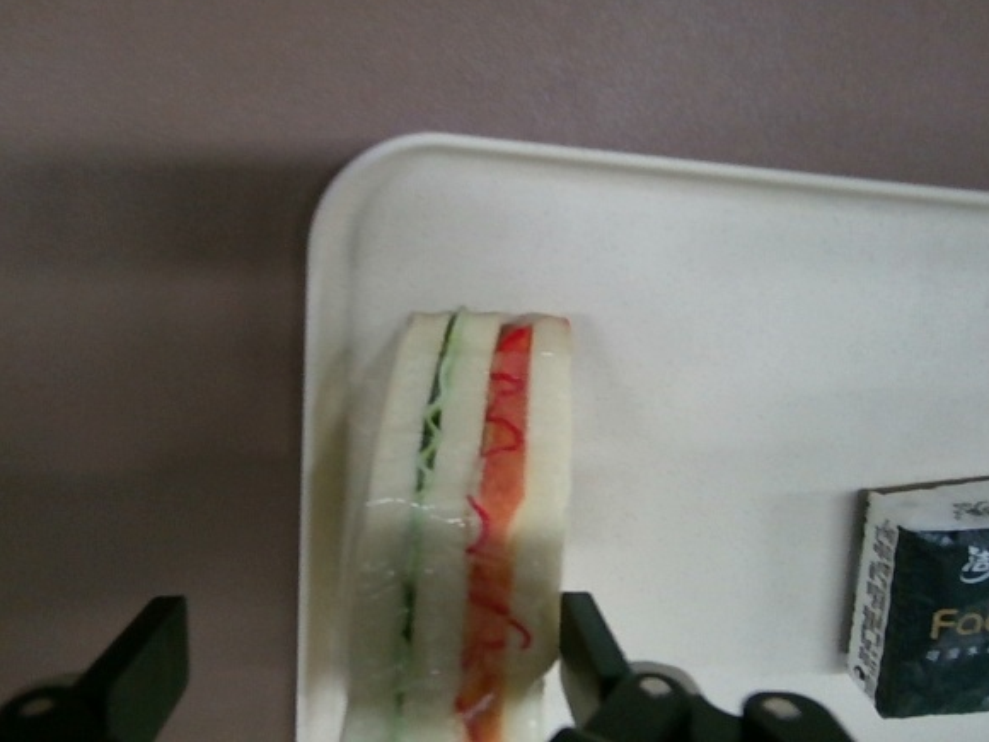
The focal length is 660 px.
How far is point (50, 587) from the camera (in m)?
0.22
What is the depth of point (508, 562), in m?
0.14
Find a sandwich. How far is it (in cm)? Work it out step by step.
Position in the image: (464, 521)
Edges: (355, 522), (562, 536)
Apparent size = √((562 − 355)² + (536 − 522)²) = 207 px
Actual size ≈ 4.5 cm
Distance from the camera = focal length × actual size / apparent size = 660 × 4.5 / 207 = 14.3 cm
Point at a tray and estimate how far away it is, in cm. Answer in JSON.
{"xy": [718, 348], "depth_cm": 20.5}
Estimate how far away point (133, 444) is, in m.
0.21
